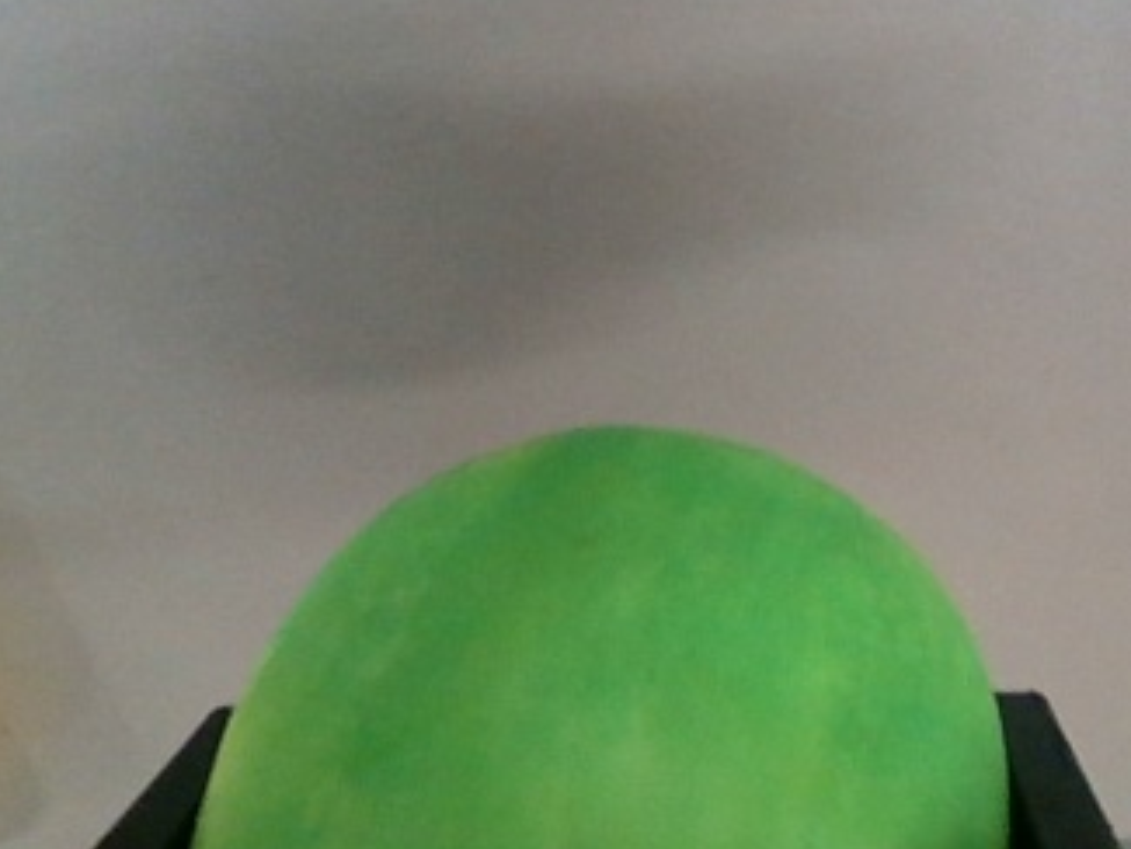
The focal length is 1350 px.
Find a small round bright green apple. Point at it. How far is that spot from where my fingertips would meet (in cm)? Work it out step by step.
Where the fingertips would meet: at (629, 736), depth ≈ 16.4 cm
Small round bright green apple: at (614, 760), depth ≈ 10.4 cm
Ahead = object depth - fingertip depth = 10.4 - 16.4 = -6.0 cm
Right of the fingertips ≈ 0.3 cm
Down from the fingertips ≈ -2.0 cm
Total distance = √(ahead² + right² + down²) = √((-6.0)² + 0.3² + (-2.0)²) = 6.3 cm
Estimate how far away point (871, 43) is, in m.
0.290
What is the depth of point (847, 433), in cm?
34.3
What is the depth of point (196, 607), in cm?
39.4
